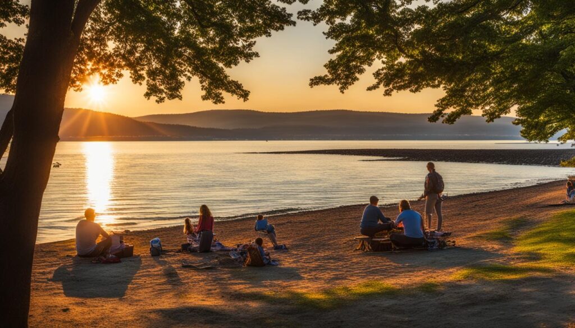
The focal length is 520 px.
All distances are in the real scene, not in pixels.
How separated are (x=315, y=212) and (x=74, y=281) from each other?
22.6 meters

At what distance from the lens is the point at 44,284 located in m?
13.0

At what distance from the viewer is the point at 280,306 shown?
9977mm

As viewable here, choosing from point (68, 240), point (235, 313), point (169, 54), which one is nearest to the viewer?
point (235, 313)

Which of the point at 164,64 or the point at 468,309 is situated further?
the point at 164,64

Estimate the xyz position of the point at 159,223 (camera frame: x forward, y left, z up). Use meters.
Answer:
(31.66, 7.84, -3.65)

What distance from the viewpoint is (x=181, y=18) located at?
49.8ft

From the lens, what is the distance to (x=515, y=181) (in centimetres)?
6288

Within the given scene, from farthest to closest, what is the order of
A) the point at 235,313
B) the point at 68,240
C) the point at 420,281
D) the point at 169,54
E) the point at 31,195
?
the point at 68,240 > the point at 169,54 > the point at 420,281 > the point at 235,313 > the point at 31,195

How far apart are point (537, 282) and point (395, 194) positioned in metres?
38.0

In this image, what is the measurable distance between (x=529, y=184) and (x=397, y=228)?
46489 millimetres

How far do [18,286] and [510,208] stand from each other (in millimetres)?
27924

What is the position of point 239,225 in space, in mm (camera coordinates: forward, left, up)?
(28641, 2664, -3397)

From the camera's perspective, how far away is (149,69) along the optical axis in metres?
15.5

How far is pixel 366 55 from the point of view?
1452cm

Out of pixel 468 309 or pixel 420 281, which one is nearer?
pixel 468 309

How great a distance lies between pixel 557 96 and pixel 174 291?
608 inches

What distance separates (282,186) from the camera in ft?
193

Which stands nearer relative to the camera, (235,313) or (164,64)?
(235,313)

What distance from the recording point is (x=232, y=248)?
17.9 metres

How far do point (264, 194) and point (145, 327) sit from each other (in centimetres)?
4104

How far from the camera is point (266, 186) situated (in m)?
59.5

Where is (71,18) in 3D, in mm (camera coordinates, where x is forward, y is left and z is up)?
(8195, 3429, 2318)
